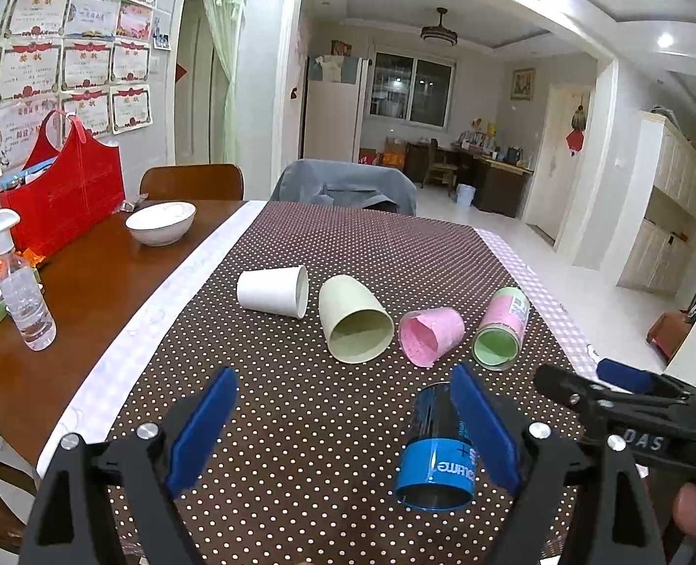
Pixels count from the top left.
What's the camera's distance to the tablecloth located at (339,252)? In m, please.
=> Looks like 0.6 metres.
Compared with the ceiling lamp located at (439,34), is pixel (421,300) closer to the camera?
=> yep
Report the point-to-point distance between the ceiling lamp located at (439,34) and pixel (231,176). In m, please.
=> Just about 3.5 metres.
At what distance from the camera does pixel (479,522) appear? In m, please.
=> 0.2 metres or so.
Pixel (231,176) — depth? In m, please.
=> Maybe 0.9 metres.
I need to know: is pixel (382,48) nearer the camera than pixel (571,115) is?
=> nope
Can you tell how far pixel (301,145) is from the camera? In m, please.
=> 3.7 metres, roughly.
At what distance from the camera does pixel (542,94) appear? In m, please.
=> It's 2.9 metres away.
